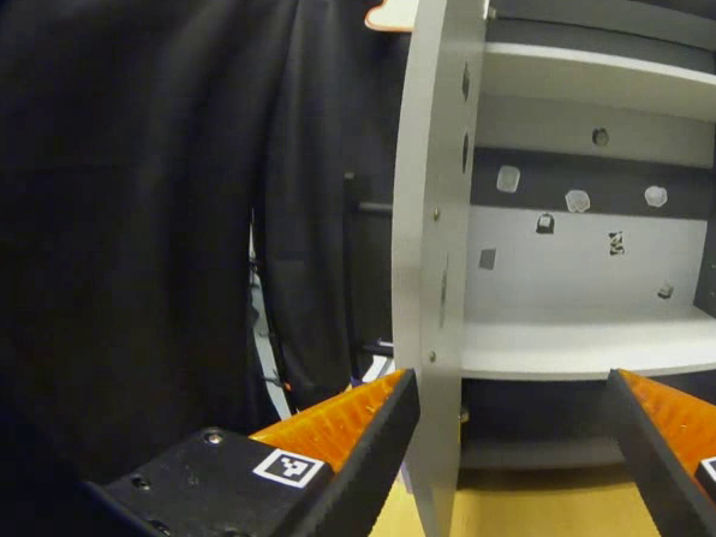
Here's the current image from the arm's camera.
Q1. distance camera the point at (x=240, y=6)
Give it in m. Round it.
A1. 0.54 m

Q2. am i right that the point at (x=368, y=398) is further from camera than the white cabinet at (x=612, y=85)
A2. no

Q3. For this photo, is the point at (x=630, y=309) or the point at (x=535, y=5) closer to the camera?
A3. the point at (x=535, y=5)

